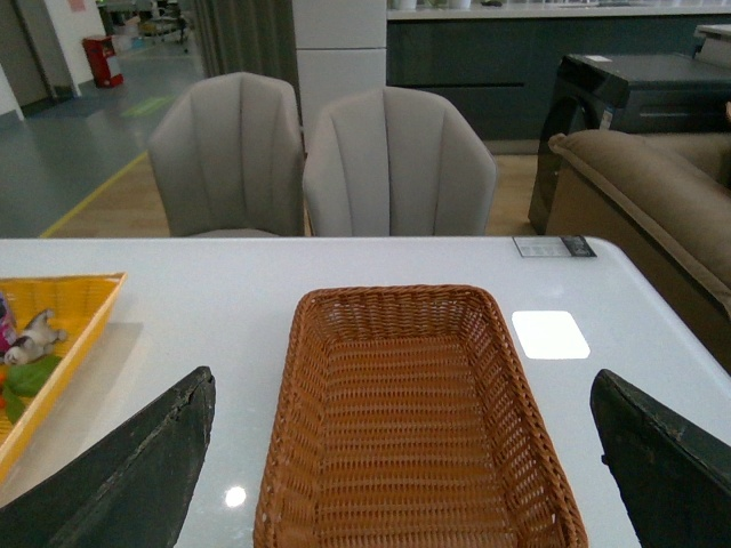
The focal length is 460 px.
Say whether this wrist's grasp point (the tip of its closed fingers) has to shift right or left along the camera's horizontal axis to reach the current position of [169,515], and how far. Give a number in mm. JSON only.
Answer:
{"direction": "left", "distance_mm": 43}

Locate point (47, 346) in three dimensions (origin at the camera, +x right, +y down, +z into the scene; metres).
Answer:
(-0.404, 0.085, 0.571)

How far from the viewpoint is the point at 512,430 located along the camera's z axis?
1.429ft

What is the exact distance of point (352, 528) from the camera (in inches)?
15.35

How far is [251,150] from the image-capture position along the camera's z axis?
4.521 feet

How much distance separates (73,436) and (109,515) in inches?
20.68

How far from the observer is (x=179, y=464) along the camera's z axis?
0.083 meters

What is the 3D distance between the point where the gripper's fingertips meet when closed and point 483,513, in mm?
366

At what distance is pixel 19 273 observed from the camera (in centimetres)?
75.2

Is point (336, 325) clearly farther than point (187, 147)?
No

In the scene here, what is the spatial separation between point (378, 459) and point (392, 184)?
849 millimetres

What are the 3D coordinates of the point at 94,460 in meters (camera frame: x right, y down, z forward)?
(-0.042, 0.028, 0.069)

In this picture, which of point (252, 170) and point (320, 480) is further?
point (252, 170)

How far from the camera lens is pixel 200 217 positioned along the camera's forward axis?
1481mm

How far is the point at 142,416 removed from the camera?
0.080 m

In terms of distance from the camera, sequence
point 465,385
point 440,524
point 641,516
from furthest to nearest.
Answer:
point 465,385
point 440,524
point 641,516

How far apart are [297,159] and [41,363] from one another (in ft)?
2.907

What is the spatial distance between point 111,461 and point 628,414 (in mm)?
91

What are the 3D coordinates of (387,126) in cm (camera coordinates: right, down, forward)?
(5.5, -38.2, 113.1)

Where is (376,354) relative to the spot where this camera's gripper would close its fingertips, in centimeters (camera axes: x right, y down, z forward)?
(0.6, 7.1, 46.7)

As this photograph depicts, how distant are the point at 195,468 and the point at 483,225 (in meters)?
1.106

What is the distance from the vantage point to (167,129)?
1307mm

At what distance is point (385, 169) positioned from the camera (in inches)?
45.87

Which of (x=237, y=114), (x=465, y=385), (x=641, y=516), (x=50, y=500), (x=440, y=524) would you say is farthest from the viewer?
(x=237, y=114)

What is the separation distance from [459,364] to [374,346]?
109mm

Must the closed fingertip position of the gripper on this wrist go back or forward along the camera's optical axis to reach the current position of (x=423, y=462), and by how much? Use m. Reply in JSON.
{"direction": "forward", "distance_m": 0.341}

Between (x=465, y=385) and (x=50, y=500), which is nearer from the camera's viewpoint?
(x=50, y=500)
